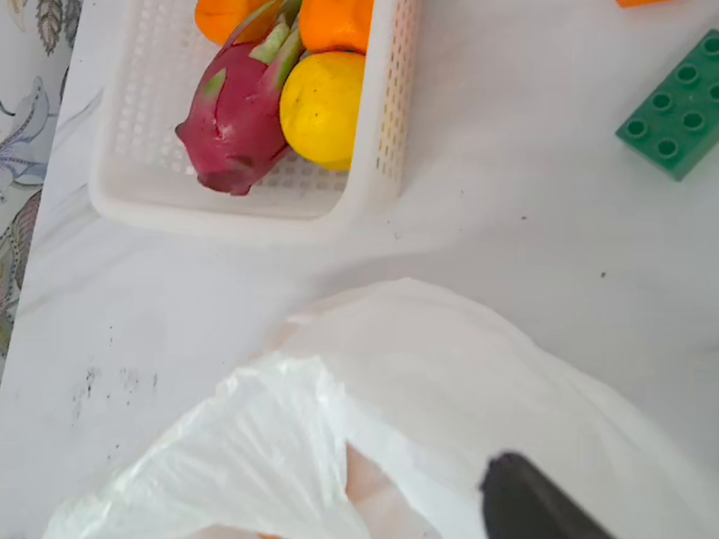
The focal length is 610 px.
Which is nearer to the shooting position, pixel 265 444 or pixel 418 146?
pixel 265 444

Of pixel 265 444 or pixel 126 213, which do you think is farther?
pixel 126 213

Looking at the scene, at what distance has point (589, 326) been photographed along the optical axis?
37.4 centimetres

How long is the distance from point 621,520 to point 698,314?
12.4 centimetres

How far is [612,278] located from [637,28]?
0.429 feet

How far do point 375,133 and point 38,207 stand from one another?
2.002ft

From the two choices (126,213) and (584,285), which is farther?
(126,213)

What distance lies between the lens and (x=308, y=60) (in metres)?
0.397

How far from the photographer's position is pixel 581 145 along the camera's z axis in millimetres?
382

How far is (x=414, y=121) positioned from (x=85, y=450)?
42.1cm

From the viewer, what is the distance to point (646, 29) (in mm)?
371

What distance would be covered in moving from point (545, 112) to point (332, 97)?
125mm

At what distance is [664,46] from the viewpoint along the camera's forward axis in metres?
0.366

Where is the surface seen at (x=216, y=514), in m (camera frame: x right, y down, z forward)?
(-0.045, 0.068, 0.196)

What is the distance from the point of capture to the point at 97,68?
663mm

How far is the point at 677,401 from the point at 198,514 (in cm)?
25.0

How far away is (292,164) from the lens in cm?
48.2

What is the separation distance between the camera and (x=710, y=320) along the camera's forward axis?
13.76 inches

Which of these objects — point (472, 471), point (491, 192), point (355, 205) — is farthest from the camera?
point (491, 192)

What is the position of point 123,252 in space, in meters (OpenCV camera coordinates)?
(-0.239, -0.015, 0.590)

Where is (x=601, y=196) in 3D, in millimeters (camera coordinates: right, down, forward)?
(125, -42, 376)

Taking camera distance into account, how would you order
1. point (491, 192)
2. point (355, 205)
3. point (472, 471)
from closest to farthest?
1. point (472, 471)
2. point (355, 205)
3. point (491, 192)

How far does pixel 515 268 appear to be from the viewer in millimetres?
396
